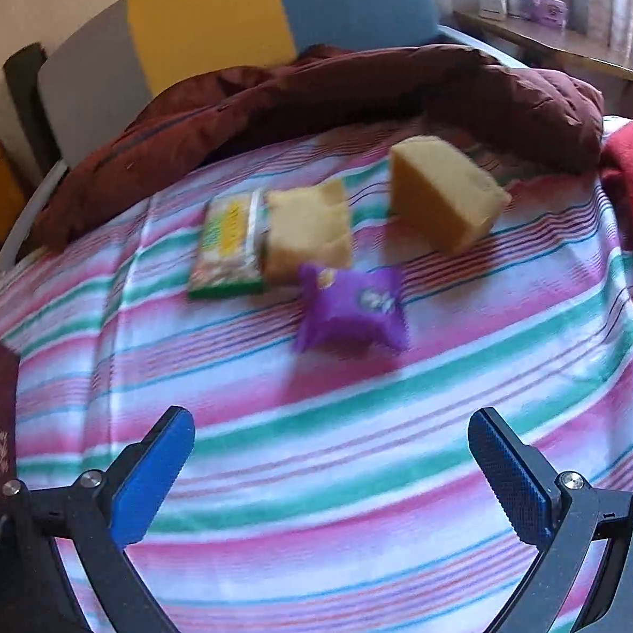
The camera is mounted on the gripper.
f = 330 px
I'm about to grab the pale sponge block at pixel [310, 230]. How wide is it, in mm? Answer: Roughly 58 millimetres.
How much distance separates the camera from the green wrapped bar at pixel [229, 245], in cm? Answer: Roughly 23.1 centimetres.
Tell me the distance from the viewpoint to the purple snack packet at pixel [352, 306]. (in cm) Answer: Roughly 18.0 centimetres.
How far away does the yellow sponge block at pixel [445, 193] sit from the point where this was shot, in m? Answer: Roughly 0.187 metres.
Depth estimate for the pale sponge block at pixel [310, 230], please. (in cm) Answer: Roughly 21.1 centimetres.
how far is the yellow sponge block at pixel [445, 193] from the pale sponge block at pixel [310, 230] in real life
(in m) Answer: Roughly 0.090 metres.
